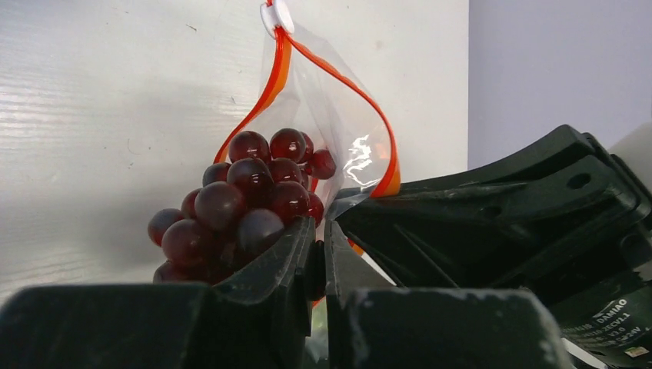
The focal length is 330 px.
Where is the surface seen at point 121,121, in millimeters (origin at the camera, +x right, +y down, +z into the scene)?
(-145, -47, 229)

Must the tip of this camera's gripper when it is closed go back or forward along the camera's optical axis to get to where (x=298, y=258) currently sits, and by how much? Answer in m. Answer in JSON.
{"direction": "back", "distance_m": 0.053}

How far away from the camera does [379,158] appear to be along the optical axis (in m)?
0.203

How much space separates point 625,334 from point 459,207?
0.085m

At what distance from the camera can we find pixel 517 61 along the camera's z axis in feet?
2.144

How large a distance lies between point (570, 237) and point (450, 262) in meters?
0.053

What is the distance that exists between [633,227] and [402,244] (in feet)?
0.289

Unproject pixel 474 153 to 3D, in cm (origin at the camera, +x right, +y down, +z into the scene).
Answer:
(31.0, -7.5, 71.6)

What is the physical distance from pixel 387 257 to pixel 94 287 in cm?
15.4

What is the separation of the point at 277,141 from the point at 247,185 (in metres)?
0.035

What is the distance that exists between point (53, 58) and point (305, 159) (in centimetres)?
16.8

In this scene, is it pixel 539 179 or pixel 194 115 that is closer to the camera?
pixel 539 179

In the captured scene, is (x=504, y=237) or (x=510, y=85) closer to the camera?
(x=504, y=237)

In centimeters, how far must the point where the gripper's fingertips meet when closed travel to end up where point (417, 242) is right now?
4.9

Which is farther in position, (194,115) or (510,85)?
(510,85)

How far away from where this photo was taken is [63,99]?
205 millimetres

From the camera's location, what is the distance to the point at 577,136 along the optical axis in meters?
0.142

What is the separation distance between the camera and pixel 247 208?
0.469ft

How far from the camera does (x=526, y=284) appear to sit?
139 mm

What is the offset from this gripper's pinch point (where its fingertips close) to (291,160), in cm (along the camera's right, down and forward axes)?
(-1.4, -3.0, 1.5)

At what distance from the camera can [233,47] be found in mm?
290

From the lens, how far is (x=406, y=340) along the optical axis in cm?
3.1

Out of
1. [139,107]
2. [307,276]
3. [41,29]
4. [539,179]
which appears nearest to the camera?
[307,276]

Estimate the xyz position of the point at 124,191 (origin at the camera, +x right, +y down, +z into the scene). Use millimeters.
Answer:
(-144, 2, 232)

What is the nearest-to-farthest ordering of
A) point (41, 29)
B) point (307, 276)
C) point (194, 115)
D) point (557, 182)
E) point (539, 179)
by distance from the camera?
point (307, 276), point (557, 182), point (539, 179), point (41, 29), point (194, 115)

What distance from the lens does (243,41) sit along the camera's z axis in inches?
11.70

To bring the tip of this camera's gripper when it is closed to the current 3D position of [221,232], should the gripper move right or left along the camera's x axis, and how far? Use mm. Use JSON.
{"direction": "left", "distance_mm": 40}
